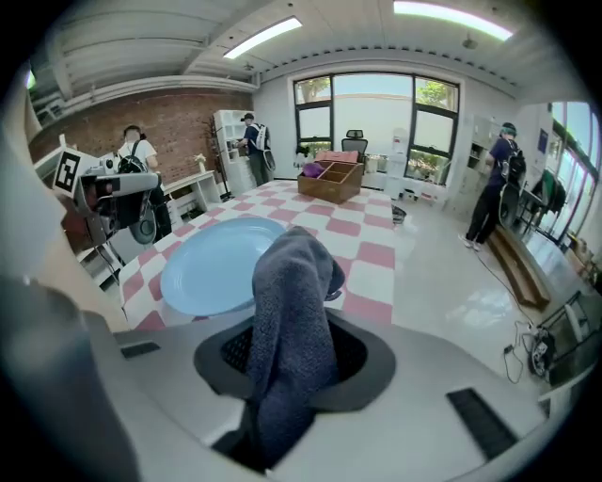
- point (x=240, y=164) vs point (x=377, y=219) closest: point (x=377, y=219)
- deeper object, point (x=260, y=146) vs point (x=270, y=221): point (x=260, y=146)
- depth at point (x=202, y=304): 0.18 meters
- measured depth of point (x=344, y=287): 0.20 meters
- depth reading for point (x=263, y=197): 0.55 meters
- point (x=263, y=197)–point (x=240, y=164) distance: 2.69 meters
